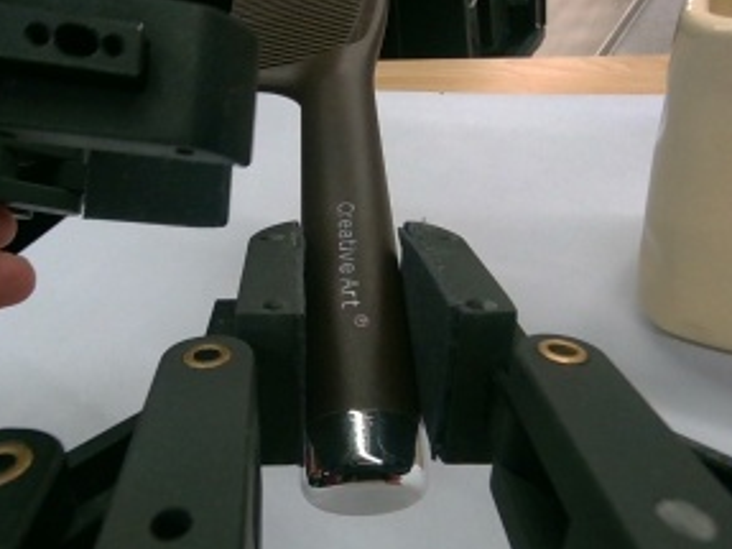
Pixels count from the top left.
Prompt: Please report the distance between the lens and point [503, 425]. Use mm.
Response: 76

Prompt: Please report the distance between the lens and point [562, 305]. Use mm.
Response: 231

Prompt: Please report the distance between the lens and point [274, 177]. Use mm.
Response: 360

